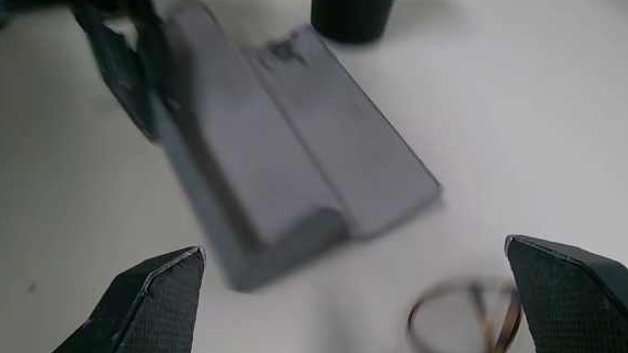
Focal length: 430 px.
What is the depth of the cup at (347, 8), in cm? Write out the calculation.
Real span ~ 5.8 cm
Endpoints: (311, 8), (390, 8)
Apparent span = 390 - 311 = 79 px
Distance = focal length * real span / apparent span = 430 * 5.8 / 79 = 31.6 cm
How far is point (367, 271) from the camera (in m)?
0.212
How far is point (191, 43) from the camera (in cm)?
24.6
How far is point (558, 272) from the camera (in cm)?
8.0
